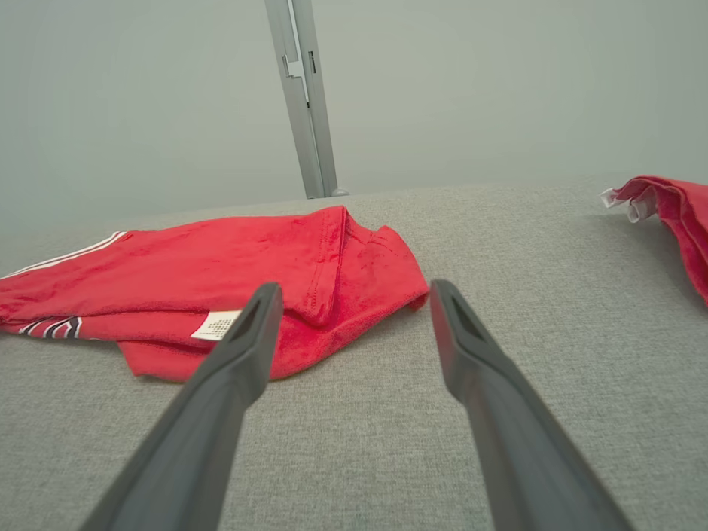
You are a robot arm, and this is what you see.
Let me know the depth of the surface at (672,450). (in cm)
The depth is 17.1 centimetres.
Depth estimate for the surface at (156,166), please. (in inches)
Its depth is about 30.0 inches.
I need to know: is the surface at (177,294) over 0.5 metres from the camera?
No
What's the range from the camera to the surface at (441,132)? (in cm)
Estimated at 71.4 centimetres.
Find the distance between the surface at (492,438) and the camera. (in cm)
The camera is 6.8 centimetres from the surface at (492,438).
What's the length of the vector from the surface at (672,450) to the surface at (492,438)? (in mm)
Looks like 169 millimetres.
